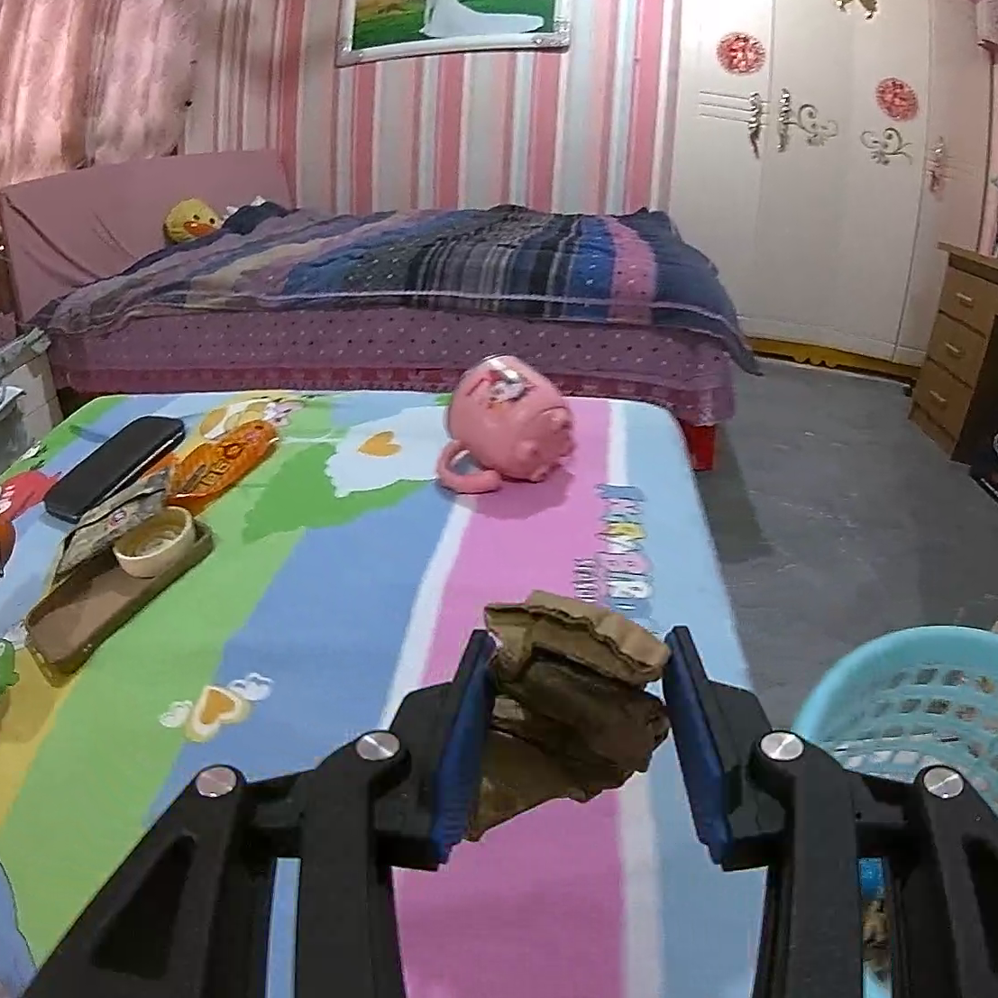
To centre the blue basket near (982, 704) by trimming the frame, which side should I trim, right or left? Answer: Left.
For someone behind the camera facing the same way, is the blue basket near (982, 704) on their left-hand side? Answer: No.
